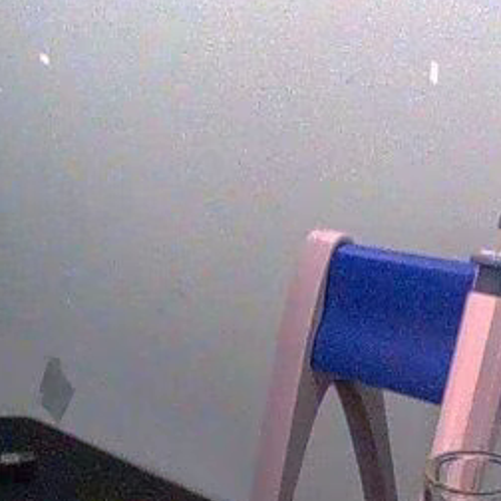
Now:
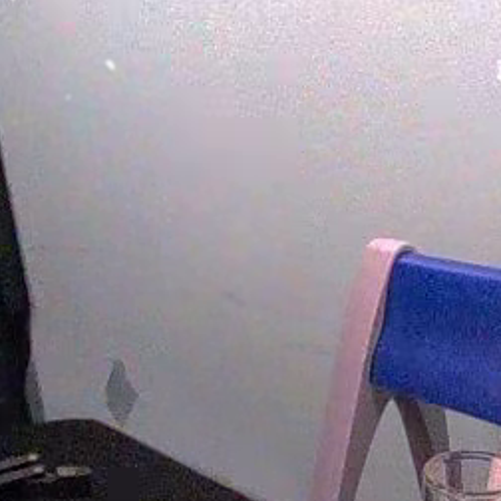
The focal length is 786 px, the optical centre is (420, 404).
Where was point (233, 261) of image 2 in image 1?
[171, 254]
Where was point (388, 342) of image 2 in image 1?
[328, 328]
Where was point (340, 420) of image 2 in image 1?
[283, 403]
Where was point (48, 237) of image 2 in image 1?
out of view
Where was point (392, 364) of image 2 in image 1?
[332, 349]
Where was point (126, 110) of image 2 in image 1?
[58, 102]
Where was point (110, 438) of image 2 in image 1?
[45, 434]
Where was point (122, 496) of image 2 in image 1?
[60, 489]
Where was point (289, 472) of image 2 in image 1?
[229, 461]
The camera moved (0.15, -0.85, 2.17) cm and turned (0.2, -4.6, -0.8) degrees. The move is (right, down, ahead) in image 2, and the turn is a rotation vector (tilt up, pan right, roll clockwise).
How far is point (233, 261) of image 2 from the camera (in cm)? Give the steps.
Same point in image 1: (171, 254)
Lens distortion: small
With the camera's turn undone = (171, 254) rotated by (-0.2, 4.6, 0.8) degrees = (241, 257)
Shift in x = 241 - 233 = 8 px, too small to triangulate
Depth by eye ≈ 66.2 cm
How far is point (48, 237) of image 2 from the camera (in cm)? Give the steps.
Same point in image 1: out of view, so can't triangulate
Depth by eye ≈ 86.2 cm
